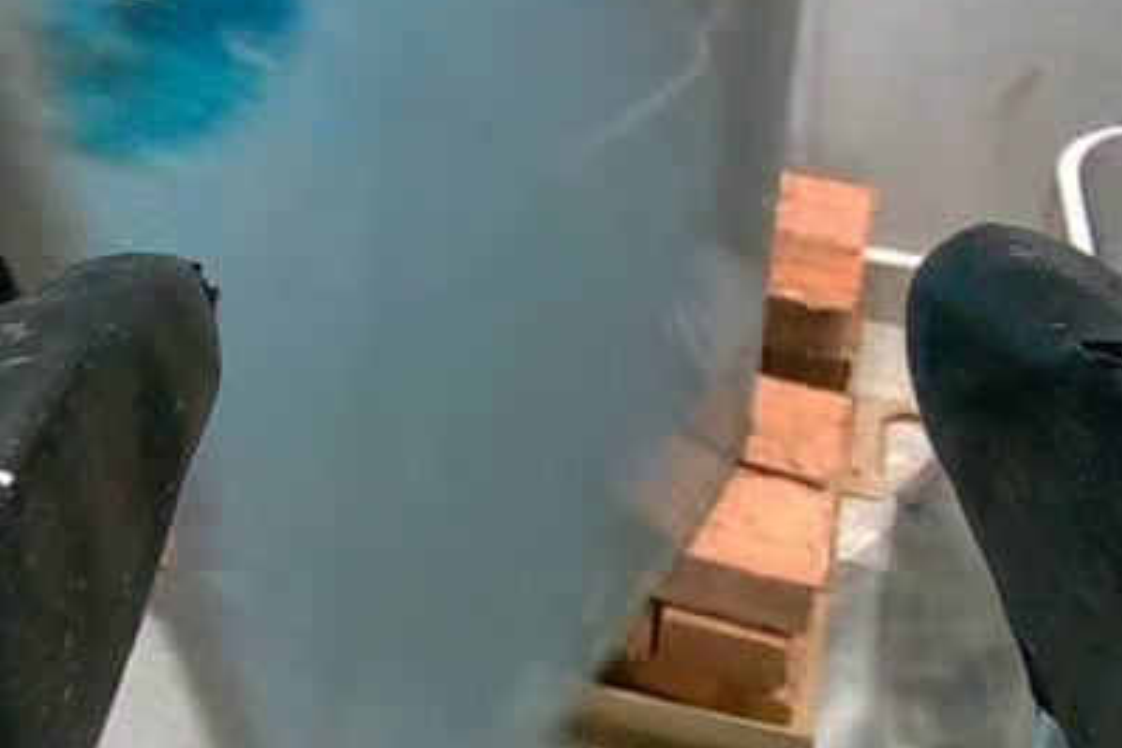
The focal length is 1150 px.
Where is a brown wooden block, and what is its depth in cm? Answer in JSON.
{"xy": [732, 650], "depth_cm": 82.6}
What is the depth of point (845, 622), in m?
0.94
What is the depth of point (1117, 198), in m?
0.70
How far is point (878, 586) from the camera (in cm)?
96.8
